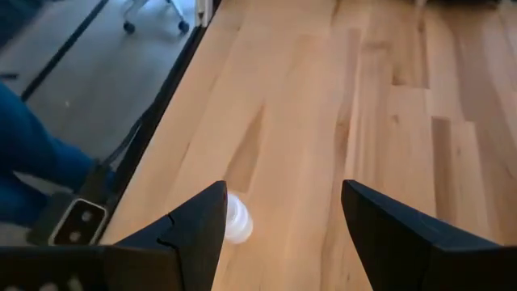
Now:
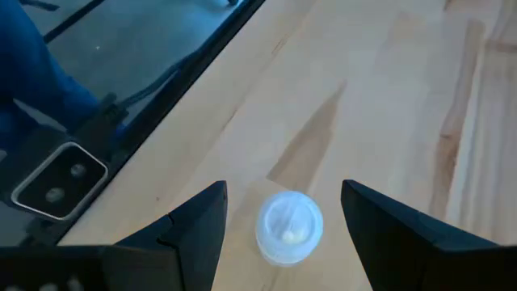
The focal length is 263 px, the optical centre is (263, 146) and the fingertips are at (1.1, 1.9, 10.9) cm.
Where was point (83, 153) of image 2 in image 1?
[87, 204]
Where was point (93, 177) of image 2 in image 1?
[97, 218]
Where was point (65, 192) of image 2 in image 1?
[80, 233]
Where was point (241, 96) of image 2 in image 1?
[192, 131]
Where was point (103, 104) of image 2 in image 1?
[92, 166]
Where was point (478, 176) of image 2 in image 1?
[364, 148]
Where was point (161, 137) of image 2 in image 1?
[141, 176]
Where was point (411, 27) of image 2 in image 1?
[308, 46]
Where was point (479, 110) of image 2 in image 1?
[361, 100]
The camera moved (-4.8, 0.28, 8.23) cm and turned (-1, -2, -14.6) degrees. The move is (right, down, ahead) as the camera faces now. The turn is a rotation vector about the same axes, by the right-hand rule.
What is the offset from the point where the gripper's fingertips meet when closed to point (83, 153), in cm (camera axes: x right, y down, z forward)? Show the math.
Same point in image 1: (87, 204)
Lens distortion: small
Corrected for the turn = (87, 204) rotated by (1, 2, 14.6) degrees = (92, 154)
Shift in x = 92 − 83 = 9 px, too small to triangulate
Depth ≈ 16.4 cm
Right of the camera ≈ -11.4 cm
Down from the camera ≈ 0.5 cm
Offset = (right, down, depth) − fingertips = (-11.4, 0.5, 16.4) − (1.1, 1.9, 10.9) = (-12.5, -1.4, 5.5) cm
Between the fingers? no
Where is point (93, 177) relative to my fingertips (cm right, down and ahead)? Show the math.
Same point in image 1: (97, 218)
Lens distortion: small
Corrected for the turn = (97, 218) rotated by (1, 2, 14.6) degrees = (98, 170)
Shift in y = 170 − 177 = -7 px, too small to triangulate
Depth ≈ 17.5 cm
Right of the camera ≈ -11.5 cm
Down from the camera ≈ 2.1 cm
Offset = (right, down, depth) − fingertips = (-11.5, 2.1, 17.5) − (1.1, 1.9, 10.9) = (-12.6, 0.2, 6.6) cm
Between the fingers? no
